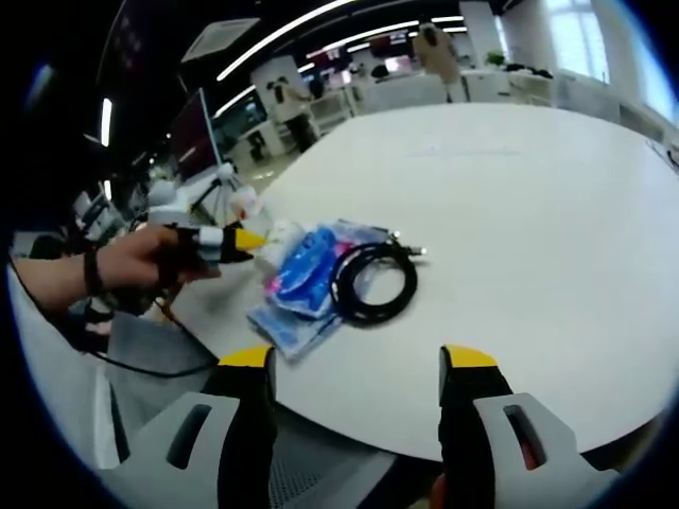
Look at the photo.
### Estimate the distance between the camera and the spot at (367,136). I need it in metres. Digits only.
0.738

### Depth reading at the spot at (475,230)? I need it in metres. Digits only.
0.280

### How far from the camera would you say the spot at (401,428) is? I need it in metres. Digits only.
0.149

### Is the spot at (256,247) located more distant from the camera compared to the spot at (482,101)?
nope

